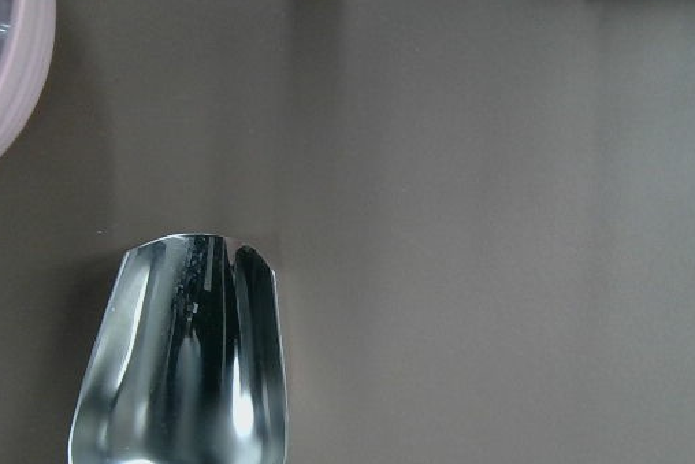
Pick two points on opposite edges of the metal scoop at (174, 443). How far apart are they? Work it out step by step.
Physical size ≈ 9.6 cm
Opposite edges: (70, 443), (286, 443)
Size in pixels = 286 - 70 = 216 px
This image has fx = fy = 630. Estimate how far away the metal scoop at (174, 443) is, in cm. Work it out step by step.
Depth = focal length × physical size / size in pixels = 630 × 9.6 / 216 = 28.0 cm
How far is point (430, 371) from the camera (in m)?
0.327
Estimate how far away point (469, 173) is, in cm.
31.5
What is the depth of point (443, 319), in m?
0.324
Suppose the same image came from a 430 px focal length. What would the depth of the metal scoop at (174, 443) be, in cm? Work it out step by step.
Depth = focal length × physical size / size in pixels = 430 × 9.6 / 216 = 19.1 cm
